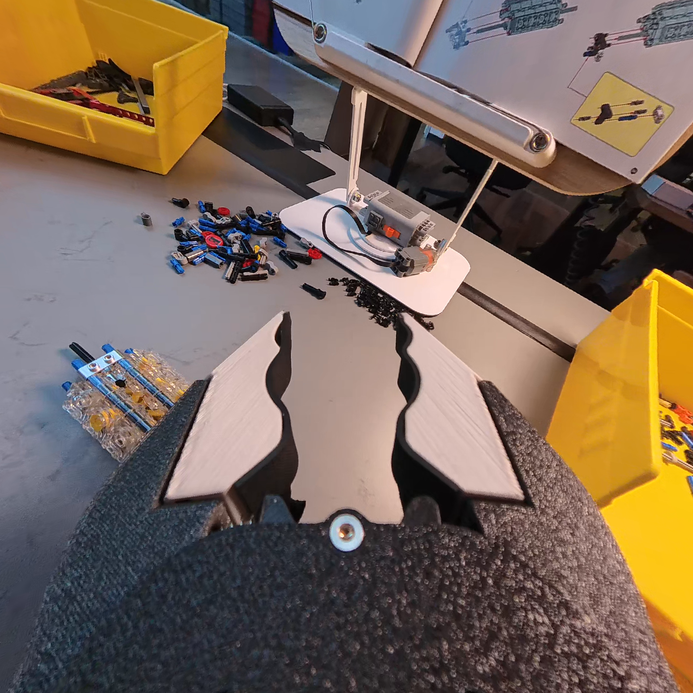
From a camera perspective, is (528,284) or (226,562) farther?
(528,284)

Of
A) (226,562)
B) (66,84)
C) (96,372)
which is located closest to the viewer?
(226,562)

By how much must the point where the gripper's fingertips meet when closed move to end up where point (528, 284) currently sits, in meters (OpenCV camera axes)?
(0.262, -0.075, 0.267)

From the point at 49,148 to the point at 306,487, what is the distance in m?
0.441

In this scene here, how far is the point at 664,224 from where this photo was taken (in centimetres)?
121.6

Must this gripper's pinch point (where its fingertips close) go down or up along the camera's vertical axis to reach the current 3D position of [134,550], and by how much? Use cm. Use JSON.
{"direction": "down", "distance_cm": 5.1}

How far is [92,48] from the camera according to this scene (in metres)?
0.439

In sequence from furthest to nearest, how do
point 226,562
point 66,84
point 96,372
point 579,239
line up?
point 579,239
point 66,84
point 96,372
point 226,562

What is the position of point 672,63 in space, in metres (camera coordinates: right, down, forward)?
(0.198, -0.172, 0.176)

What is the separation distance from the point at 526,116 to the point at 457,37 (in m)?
0.074

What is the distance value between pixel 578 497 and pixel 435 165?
3316 mm

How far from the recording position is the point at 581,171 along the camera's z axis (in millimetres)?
212

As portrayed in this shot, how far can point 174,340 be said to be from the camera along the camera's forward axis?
21.7 centimetres

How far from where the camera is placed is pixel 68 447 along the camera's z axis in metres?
0.161

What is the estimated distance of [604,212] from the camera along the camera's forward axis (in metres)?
3.124

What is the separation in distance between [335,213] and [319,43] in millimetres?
167

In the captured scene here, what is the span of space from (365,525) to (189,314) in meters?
0.229

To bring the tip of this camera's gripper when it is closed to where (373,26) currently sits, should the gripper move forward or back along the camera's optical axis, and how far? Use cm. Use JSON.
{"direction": "forward", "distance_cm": 6.5}

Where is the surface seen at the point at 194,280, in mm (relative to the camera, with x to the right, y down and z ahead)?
(-135, -58, 257)

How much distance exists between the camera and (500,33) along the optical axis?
0.195 meters

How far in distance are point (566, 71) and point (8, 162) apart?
18.97 inches

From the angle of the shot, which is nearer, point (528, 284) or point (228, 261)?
point (228, 261)

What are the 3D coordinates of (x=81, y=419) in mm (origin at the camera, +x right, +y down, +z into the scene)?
(-142, 39, 155)

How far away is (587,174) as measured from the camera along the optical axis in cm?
21.2

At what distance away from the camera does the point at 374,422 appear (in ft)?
0.723

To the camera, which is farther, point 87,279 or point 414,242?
point 414,242

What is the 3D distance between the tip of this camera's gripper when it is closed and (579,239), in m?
1.658
